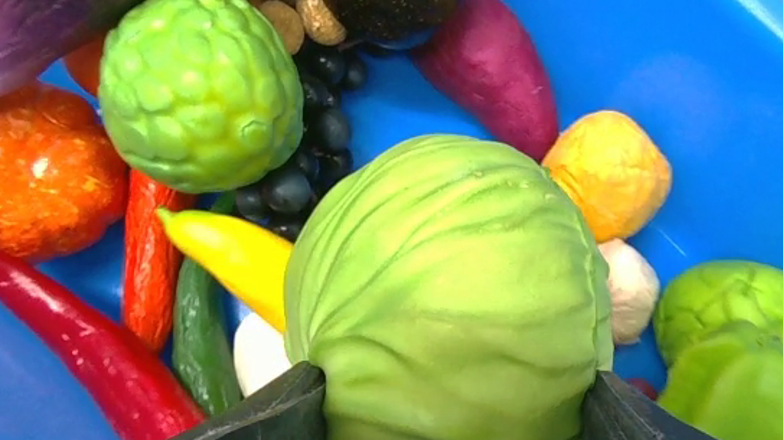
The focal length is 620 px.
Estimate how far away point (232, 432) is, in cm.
9.6
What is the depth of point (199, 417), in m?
0.249
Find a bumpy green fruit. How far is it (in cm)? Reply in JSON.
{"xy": [199, 77], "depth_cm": 20.0}
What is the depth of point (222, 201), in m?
0.259
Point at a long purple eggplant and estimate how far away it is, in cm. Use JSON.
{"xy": [3, 16], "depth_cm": 19.8}
